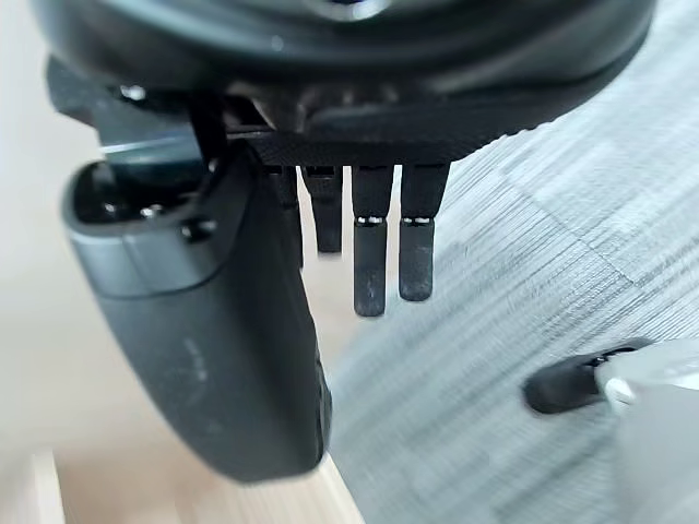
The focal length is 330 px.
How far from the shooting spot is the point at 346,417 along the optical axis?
0.655 meters

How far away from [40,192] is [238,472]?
225 mm

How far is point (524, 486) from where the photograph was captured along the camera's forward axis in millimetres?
503

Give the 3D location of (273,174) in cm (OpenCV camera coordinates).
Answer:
(-2.4, -2.7, 9.8)

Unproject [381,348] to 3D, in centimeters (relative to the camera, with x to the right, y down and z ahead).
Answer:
(5.2, 16.9, 65.9)

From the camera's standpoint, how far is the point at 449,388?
585 millimetres

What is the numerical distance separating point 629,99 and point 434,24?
756mm

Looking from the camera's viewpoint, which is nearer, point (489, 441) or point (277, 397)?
point (277, 397)

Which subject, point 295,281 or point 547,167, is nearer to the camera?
point 295,281

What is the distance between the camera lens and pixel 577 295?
0.534m

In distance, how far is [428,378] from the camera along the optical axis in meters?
0.605

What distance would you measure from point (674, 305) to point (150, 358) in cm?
65.5

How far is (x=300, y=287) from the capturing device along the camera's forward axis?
7.0cm

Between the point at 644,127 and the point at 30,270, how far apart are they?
2.669ft

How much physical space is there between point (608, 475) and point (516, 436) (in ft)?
0.411

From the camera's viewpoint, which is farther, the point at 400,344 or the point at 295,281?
the point at 400,344

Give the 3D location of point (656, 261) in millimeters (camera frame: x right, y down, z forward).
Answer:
(460, -4, 498)

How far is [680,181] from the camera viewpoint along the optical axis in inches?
19.99

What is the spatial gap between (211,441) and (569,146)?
0.721 meters

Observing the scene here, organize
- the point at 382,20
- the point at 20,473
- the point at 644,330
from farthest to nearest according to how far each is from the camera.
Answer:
the point at 644,330 → the point at 20,473 → the point at 382,20

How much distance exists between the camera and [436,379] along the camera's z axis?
23.56 inches

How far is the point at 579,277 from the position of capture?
539 mm

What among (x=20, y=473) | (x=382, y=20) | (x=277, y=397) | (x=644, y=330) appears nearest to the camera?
(x=382, y=20)
